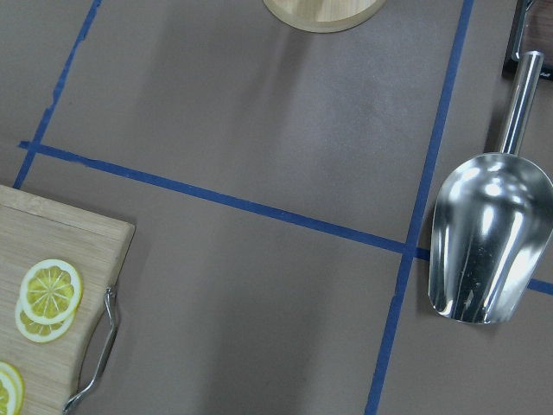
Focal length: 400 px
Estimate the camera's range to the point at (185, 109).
420 mm
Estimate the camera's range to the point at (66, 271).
373 mm
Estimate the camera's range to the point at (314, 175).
395 mm
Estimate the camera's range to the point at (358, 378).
355 mm
